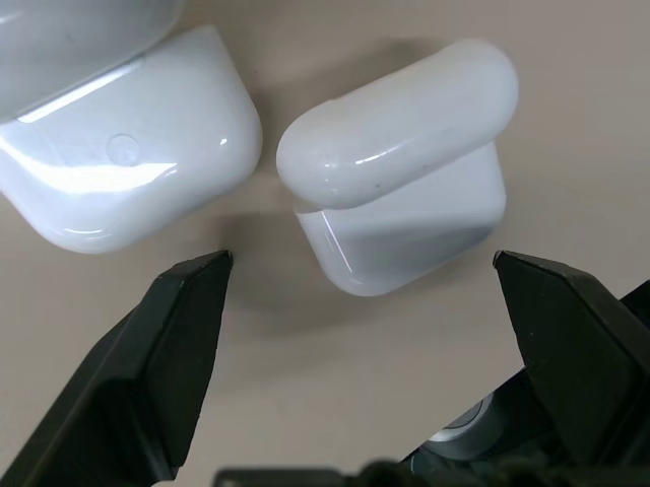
Estimate the distance between the camera and point (559,357). In cm, please.
Answer:
About 7.6 cm.
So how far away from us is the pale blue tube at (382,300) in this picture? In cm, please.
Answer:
There isn't a pale blue tube in this view.
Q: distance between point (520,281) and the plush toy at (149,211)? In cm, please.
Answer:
I don't see any plush toy in this image.
Give the pixel coordinates of a white case.
Answer:
(402,161)
